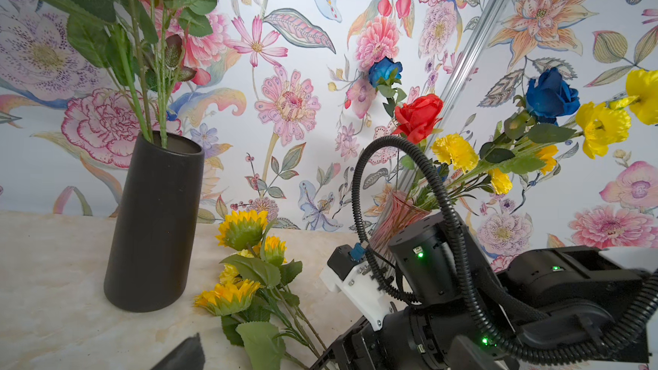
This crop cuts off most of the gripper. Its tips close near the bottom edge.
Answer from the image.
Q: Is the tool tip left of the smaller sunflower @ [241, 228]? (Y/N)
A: N
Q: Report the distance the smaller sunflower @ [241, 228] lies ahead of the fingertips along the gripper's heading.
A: around 31.0 cm
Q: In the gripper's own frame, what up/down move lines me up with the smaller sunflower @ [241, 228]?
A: down: 13.4 cm
